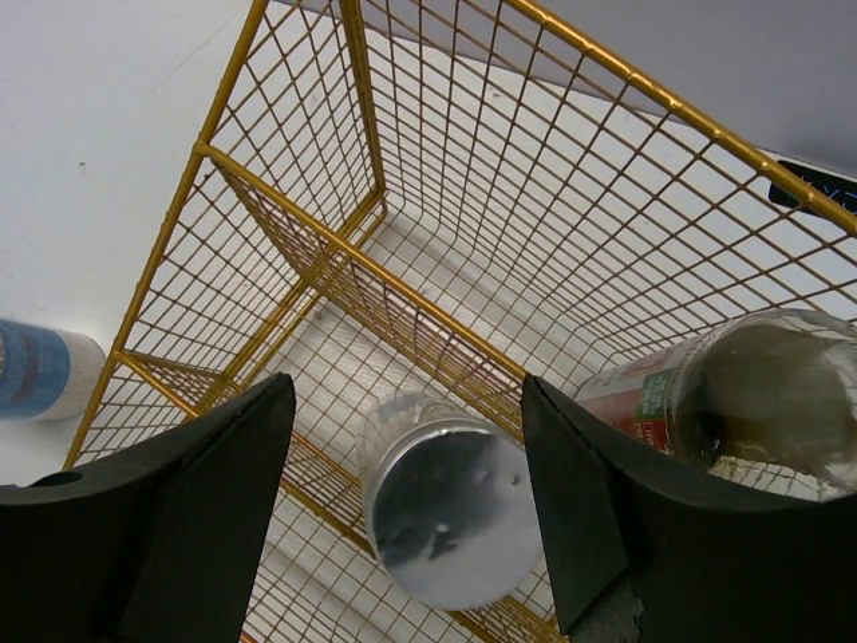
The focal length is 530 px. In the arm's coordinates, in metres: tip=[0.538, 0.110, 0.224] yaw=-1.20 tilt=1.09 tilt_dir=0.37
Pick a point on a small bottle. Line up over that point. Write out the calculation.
Small bottle: at (48, 367)
Where the gripper would land: (421, 417)
Error right in the picture ≈ -0.212 m
Error up in the picture ≈ 0.024 m
Picture right, in the arm's axes = (cos(yaw), sin(yaw)) = (cos(-1.20), sin(-1.20)) = (0.362, -0.932)
Picture up, in the arm's axes = (-sin(yaw), cos(yaw)) = (0.932, 0.362)
Move = error right · picture right + error up · picture up = -0.212 · (0.362, -0.932) + 0.024 · (0.932, 0.362) = (-0.054, 0.206) m
Target = tip + move = (0.538, 0.110) + (-0.054, 0.206) = (0.484, 0.316) m
Length of the move = √((-0.054)² + 0.206²) = 0.213 m
Lined up already (within 0.02 m)? 0.213 ≥ 0.02, so no
